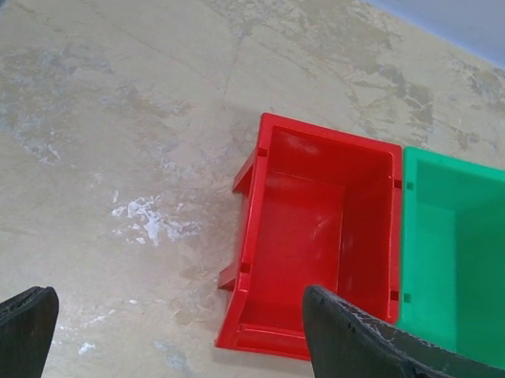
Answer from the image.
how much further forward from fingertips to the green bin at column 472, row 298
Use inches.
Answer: Close to 4.7 in.
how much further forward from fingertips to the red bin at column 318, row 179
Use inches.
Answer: Close to 8.3 in.
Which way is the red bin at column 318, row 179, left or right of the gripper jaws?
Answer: For the red bin at column 318, row 179, it's right.
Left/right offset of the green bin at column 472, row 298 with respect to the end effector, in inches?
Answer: 10.1 in right or so.
